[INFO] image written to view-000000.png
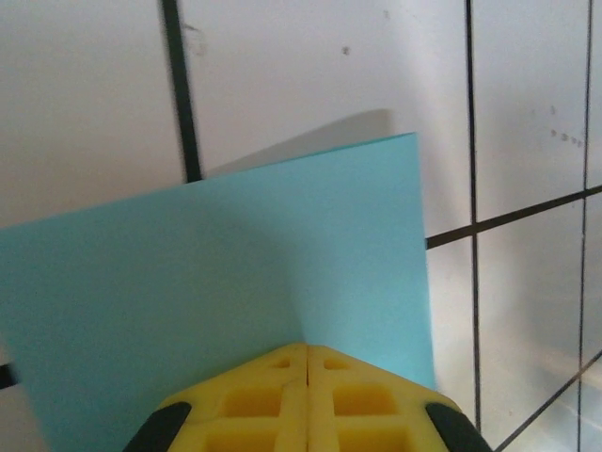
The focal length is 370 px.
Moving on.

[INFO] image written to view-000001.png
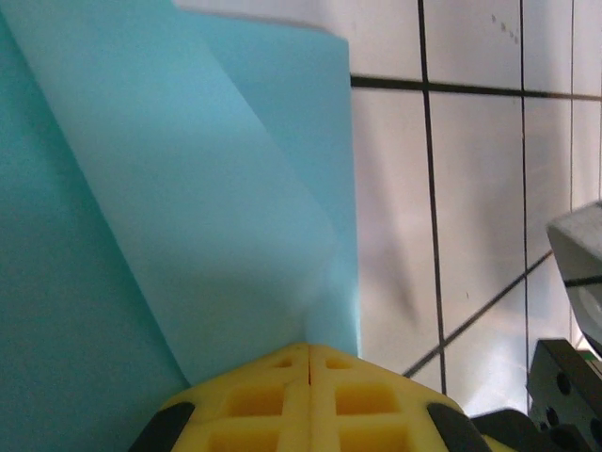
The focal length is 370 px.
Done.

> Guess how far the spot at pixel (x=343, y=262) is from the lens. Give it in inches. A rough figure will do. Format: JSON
{"value_in": 4}
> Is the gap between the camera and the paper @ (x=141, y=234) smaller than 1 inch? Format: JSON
{"value": false}
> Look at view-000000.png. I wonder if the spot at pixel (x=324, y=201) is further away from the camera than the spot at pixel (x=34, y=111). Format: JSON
{"value": true}
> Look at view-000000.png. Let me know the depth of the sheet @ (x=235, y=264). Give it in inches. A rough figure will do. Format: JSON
{"value_in": 3}
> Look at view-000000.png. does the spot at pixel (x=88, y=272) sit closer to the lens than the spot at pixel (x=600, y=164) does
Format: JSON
{"value": true}
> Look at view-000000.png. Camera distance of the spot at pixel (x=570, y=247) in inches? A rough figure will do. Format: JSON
{"value_in": 7}
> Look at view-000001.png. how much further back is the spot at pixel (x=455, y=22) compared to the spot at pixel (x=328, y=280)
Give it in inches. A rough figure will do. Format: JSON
{"value_in": 2}
